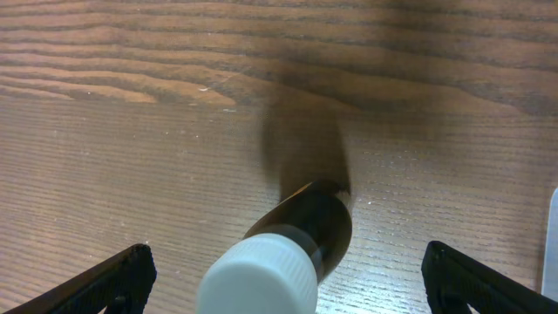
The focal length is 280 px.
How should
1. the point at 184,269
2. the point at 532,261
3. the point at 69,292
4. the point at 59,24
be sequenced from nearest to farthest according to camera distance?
the point at 69,292 < the point at 532,261 < the point at 184,269 < the point at 59,24

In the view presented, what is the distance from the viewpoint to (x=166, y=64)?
200 mm

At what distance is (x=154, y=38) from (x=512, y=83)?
0.23 metres

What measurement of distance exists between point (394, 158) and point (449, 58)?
0.206 feet

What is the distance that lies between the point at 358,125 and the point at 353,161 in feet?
0.07

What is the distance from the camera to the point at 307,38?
0.17m

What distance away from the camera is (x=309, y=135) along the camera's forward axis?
17.6 centimetres

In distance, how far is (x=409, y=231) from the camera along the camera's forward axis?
0.535 feet

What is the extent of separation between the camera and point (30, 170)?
0.769 feet

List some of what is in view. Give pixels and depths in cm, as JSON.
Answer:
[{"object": "white ribbed cap", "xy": [261, 279], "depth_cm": 8.2}]

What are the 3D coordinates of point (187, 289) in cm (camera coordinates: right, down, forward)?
(-6.7, 9.3, 19.9)

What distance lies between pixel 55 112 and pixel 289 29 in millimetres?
200

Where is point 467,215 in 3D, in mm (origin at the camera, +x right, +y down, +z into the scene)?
(103, 32, 155)

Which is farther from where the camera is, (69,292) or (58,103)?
(58,103)

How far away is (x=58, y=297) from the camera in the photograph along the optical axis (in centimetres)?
6.0

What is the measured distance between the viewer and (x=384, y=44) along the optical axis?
6.44 inches

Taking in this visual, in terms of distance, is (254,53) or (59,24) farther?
(59,24)

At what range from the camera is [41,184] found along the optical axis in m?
0.23
